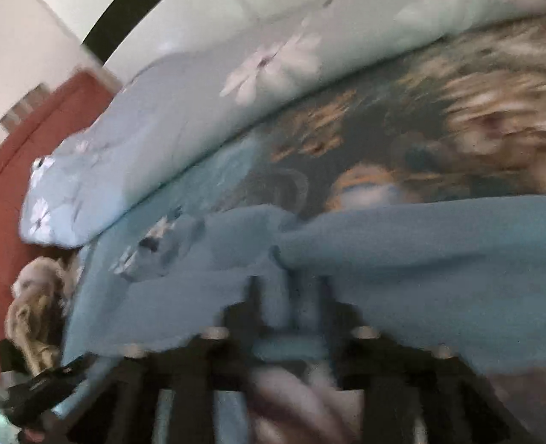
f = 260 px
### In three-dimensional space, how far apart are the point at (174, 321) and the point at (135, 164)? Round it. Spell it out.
Forty-five centimetres

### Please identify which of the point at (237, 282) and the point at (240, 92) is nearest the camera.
The point at (237, 282)

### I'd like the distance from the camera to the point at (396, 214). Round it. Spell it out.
Thirteen centimetres

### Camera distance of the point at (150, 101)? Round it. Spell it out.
Ninety-two centimetres

